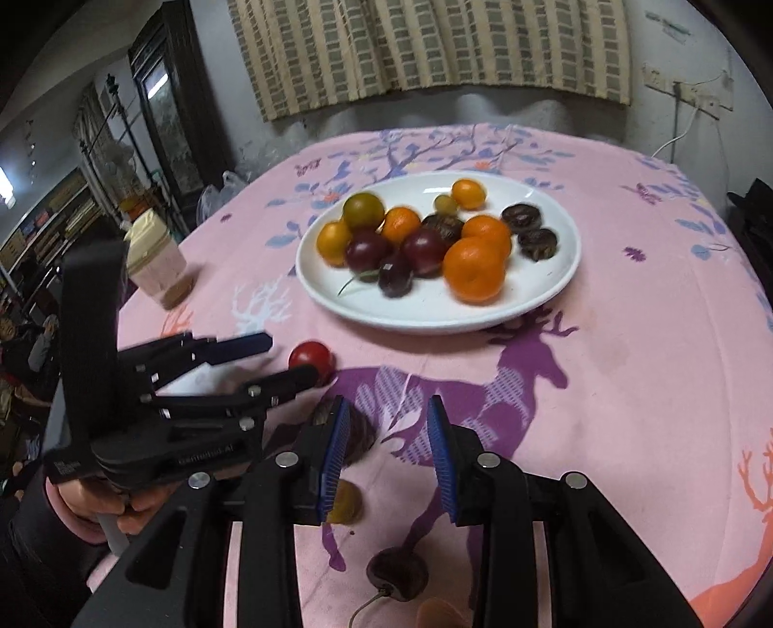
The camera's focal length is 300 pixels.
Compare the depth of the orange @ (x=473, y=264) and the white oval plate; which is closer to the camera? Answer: the orange
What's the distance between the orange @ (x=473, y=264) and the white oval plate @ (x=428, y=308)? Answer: ~4.9 cm
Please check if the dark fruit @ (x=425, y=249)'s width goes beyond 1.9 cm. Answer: yep
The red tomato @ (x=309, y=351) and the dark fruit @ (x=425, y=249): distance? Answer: ~11.4 cm
